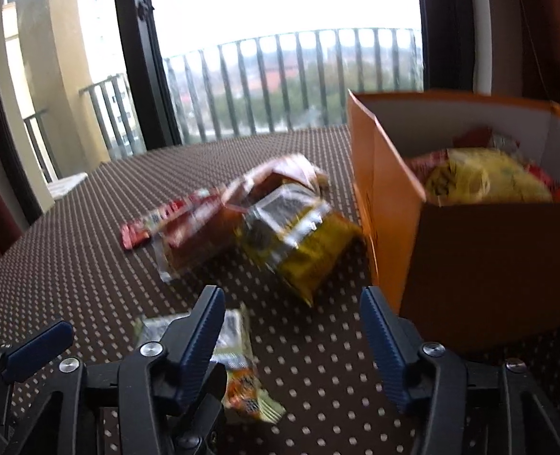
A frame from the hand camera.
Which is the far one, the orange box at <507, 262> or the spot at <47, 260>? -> The spot at <47, 260>.
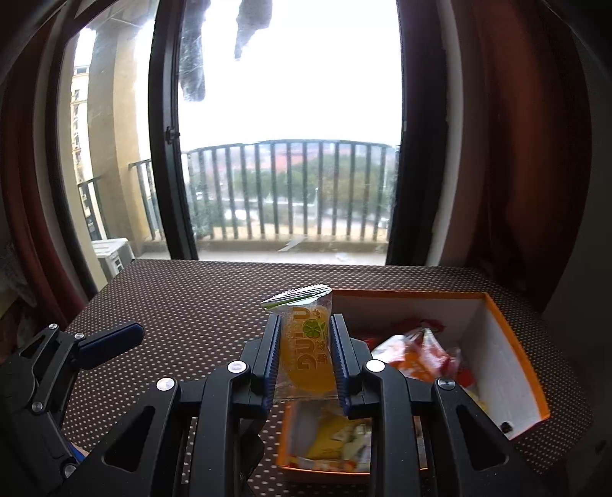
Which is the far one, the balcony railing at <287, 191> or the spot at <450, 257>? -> The balcony railing at <287, 191>.
